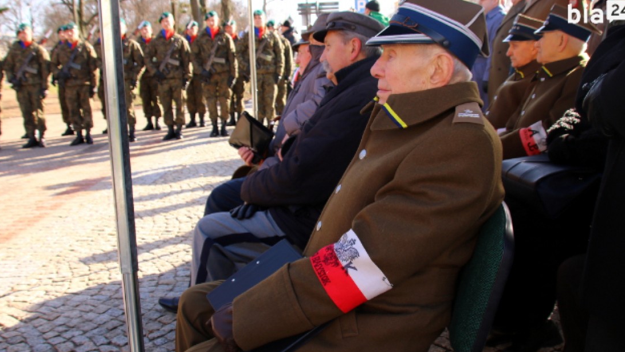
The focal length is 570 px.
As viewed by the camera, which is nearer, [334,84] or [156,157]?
[334,84]

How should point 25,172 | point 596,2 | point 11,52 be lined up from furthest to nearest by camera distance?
1. point 11,52
2. point 25,172
3. point 596,2

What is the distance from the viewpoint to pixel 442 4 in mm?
1823

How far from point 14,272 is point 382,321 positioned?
337 centimetres

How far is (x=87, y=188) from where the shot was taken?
6.92 metres

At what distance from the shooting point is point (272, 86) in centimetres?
1176

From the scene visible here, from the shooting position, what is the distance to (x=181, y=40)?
11.8 metres

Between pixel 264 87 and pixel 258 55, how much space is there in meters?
0.66

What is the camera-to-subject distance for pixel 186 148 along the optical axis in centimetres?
993

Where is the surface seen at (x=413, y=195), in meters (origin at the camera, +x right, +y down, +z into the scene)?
(0.26, 0.05, 1.48)

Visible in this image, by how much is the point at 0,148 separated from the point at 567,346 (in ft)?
37.3

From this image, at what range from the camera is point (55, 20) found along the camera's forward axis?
29.6 metres

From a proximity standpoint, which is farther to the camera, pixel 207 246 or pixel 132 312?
pixel 207 246

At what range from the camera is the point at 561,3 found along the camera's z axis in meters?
3.52

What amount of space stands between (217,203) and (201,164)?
4987 millimetres

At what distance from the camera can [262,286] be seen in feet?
5.25

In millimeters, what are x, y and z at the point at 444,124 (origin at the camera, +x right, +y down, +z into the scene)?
(367, -144, 1593)

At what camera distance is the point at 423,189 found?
57.6 inches

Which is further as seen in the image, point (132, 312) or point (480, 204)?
point (132, 312)

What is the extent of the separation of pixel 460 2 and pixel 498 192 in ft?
2.13

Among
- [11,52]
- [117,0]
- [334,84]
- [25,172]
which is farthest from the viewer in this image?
[11,52]

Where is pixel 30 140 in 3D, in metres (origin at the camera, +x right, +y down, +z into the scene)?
(-5.42, -0.68, 10.90)

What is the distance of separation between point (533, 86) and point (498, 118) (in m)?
0.36
